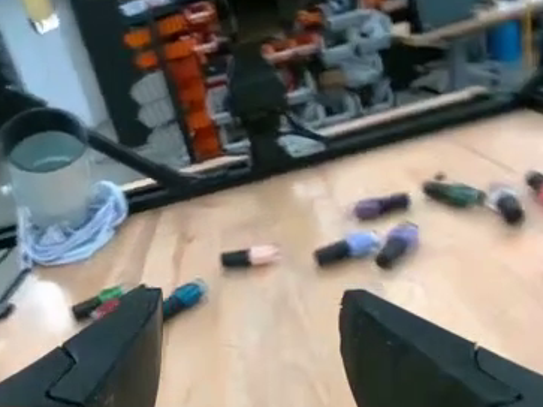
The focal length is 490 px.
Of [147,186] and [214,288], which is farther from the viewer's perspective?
[147,186]

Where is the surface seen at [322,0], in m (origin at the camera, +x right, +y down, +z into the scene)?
(0.206, -0.858, 2.135)

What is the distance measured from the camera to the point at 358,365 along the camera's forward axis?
0.10 metres

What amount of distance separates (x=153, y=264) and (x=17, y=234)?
0.33m

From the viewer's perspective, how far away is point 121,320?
0.08 metres

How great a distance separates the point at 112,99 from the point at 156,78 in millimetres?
1366

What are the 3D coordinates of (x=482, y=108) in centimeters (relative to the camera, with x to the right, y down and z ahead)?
(29.1, -13.2, 73.1)

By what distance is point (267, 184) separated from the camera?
701mm

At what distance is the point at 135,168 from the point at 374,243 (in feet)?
1.28

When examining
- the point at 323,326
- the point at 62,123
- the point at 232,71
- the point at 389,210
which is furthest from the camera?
the point at 232,71

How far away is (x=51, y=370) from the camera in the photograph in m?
0.06

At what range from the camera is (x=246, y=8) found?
0.41m

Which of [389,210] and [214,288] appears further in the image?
[389,210]

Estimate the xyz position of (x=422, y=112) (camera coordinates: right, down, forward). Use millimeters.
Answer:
(223, -136, 776)

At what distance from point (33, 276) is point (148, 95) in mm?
2155

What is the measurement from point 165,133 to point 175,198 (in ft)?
6.72

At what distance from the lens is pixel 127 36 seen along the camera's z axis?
2.43m

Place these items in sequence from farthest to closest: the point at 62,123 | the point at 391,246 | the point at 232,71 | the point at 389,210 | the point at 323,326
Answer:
1. the point at 232,71
2. the point at 62,123
3. the point at 389,210
4. the point at 391,246
5. the point at 323,326

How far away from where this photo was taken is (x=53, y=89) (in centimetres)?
477.3

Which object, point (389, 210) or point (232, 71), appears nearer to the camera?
point (389, 210)

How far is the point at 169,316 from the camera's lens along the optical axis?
0.43 meters

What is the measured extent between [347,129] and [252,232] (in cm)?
31.6

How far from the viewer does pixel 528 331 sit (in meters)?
0.33
